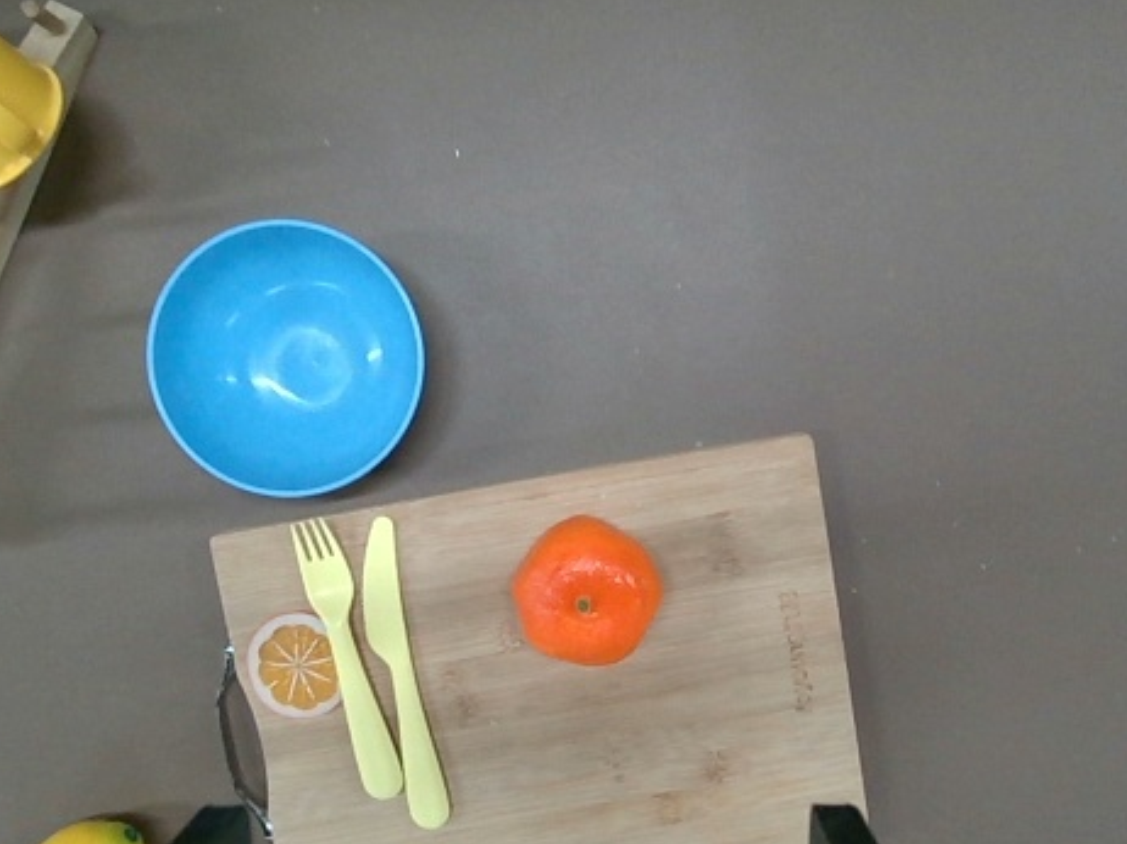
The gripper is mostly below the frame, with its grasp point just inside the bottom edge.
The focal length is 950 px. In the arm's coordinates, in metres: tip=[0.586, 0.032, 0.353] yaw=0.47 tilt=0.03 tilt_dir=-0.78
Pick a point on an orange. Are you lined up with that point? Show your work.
Orange: pixel (589, 581)
Spot straight below the gripper: (567, 521)
Offset right in the picture: about 0.010 m
Offset up in the picture: about -0.025 m
Picture right, in the arm's axes = (cos(yaw), sin(yaw)) = (cos(0.47), sin(0.47)) = (0.892, 0.453)
Picture up, in the arm's axes = (-sin(yaw), cos(yaw)) = (-0.453, 0.892)
Move = offset right * picture right + offset up * picture up = 0.010 * (0.892, 0.453) + (-0.025) * (-0.453, 0.892) = (0.020, -0.018) m
Target = tip + move = (0.586, 0.032) + (0.020, -0.018) = (0.606, 0.014) m
Length of the move = sqrt(0.020^2 + (-0.018)^2) = 0.027 m
Lined up (within 0.02 m)? 0.027 >= 0.02, so no
